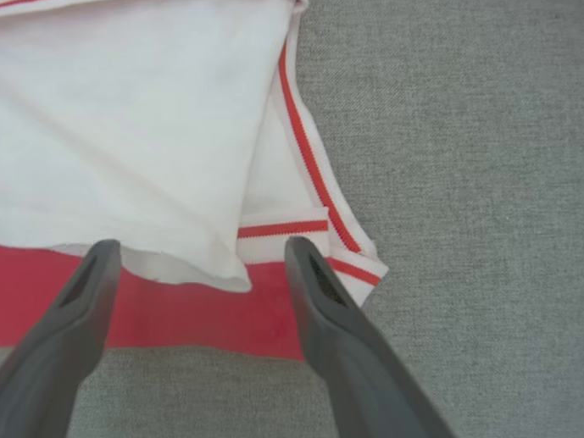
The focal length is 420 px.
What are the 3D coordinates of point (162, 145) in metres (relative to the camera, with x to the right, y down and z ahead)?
(-0.044, -0.025, 0.138)

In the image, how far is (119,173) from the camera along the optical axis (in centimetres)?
13.0

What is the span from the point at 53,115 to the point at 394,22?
0.134 meters

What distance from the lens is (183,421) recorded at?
13.6 centimetres

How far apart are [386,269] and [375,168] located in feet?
0.123

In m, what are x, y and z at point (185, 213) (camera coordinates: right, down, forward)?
(-0.034, -0.002, 0.131)

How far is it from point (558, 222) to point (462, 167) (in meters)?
0.039

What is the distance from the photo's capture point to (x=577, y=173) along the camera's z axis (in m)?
0.170

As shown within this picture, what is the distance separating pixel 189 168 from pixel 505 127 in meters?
0.118

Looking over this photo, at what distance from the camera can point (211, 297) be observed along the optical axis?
0.142 meters

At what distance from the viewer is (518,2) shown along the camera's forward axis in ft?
0.604

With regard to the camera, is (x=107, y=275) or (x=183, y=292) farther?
(x=183, y=292)

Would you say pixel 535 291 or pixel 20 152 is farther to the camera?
pixel 535 291

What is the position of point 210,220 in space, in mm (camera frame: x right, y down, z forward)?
(-26, 0, 134)

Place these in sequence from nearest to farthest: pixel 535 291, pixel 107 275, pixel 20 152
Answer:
pixel 107 275 < pixel 20 152 < pixel 535 291

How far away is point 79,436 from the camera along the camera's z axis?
13.1 centimetres

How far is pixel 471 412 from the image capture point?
150 mm

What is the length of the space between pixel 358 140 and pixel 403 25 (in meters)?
0.051

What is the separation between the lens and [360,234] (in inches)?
5.92

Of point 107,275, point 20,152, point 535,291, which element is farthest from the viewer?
point 535,291

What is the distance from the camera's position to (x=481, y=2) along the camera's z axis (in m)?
0.182

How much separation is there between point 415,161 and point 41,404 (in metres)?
0.143
